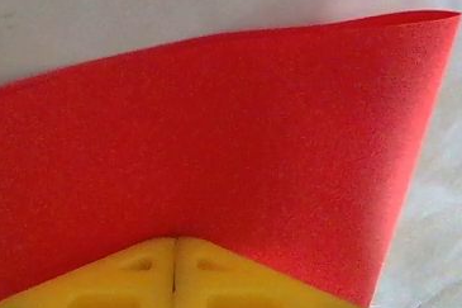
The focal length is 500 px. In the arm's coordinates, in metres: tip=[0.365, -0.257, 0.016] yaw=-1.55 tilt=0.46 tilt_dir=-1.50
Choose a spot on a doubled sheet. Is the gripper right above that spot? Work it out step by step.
Doubled sheet: at (155, 142)
Spot straight below the gripper: (172, 261)
Error right in the picture: about -0.005 m
Error up in the picture: about 0.029 m
Picture right, in the arm's axes = (cos(yaw), sin(yaw)) = (cos(-1.55), sin(-1.55)) = (0.021, -1.000)
Picture up, in the arm's axes = (-sin(yaw), cos(yaw)) = (1.000, 0.021)
Move = error right * picture right + error up * picture up = -0.005 * (0.021, -1.000) + 0.029 * (1.000, 0.021) = (0.029, 0.006) m
Goal = tip + move = (0.365, -0.257) + (0.029, 0.006) = (0.394, -0.251) m
Length of the move = sqrt(0.029^2 + 0.006^2) = 0.030 m
Lined up (within 0.02 m)? 0.030 >= 0.02, so no
